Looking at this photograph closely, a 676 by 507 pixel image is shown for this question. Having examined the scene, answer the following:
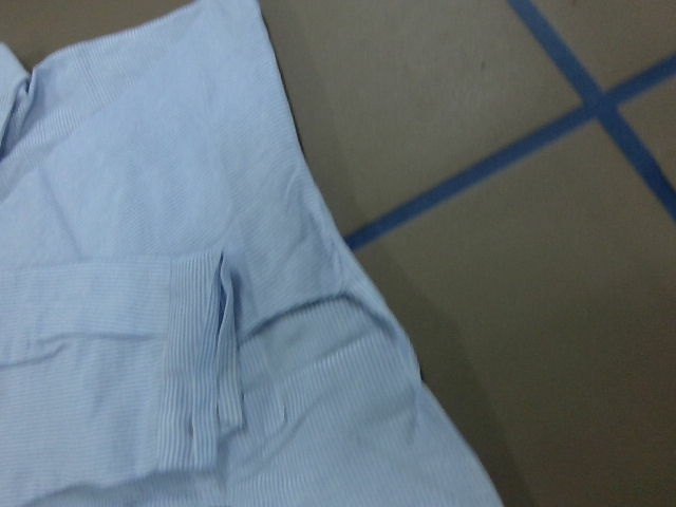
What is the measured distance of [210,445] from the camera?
0.838 ft

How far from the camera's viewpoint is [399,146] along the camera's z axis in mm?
267

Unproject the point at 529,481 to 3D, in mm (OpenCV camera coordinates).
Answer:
(85, 102, 217)

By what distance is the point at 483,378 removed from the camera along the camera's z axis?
23.1 centimetres

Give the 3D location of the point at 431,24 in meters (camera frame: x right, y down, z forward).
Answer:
(0.052, -0.128, 0.275)

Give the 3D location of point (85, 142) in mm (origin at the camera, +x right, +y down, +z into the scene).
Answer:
(-174, -75, 335)

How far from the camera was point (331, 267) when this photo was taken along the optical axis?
10.31 inches

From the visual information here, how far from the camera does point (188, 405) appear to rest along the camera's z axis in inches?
10.34

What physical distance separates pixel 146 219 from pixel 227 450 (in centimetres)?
14.9

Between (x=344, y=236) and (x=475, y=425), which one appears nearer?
(x=475, y=425)

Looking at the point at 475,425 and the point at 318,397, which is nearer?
the point at 475,425

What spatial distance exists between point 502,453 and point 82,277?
0.264 metres

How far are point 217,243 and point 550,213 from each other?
7.18 inches

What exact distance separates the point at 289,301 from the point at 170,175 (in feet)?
0.386

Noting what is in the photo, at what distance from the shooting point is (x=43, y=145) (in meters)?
0.351

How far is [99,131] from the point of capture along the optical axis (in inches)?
13.09

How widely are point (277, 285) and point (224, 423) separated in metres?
0.077

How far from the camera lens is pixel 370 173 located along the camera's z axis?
0.269 meters

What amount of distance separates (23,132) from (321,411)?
0.302 meters

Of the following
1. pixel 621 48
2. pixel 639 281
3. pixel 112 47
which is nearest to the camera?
pixel 639 281

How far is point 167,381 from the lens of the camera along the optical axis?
0.888ft

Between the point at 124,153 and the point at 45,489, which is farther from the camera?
the point at 124,153

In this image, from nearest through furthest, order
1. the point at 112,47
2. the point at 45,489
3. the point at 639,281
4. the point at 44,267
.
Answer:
the point at 639,281 < the point at 45,489 < the point at 44,267 < the point at 112,47
